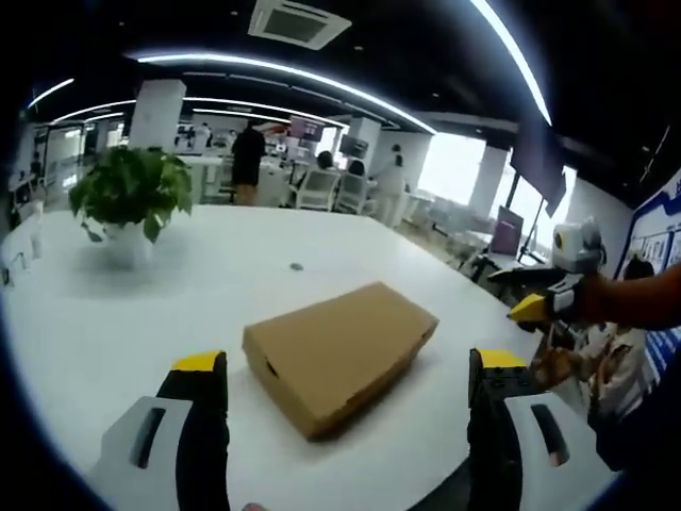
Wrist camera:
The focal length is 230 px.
Prompt: From the camera's point of view, which is nearer: the plain brown cardboard shoe box near x=341, y=351 or the white table near x=213, y=287?
A: the plain brown cardboard shoe box
B: the white table
Response: A: the plain brown cardboard shoe box

Prompt: Guess how far the point at x=189, y=97 is from the lens.
A: 19.3 ft
B: 12.4 ft
Response: B: 12.4 ft

Prompt: Between the point at x=254, y=133 and the point at x=458, y=150, which is further from where the shot was taken?
A: the point at x=254, y=133
B: the point at x=458, y=150
Response: B: the point at x=458, y=150

Prompt: Compute the depth of the point at x=294, y=223 in camera coordinates.
A: 3.1 ft
B: 1.5 ft
Response: A: 3.1 ft

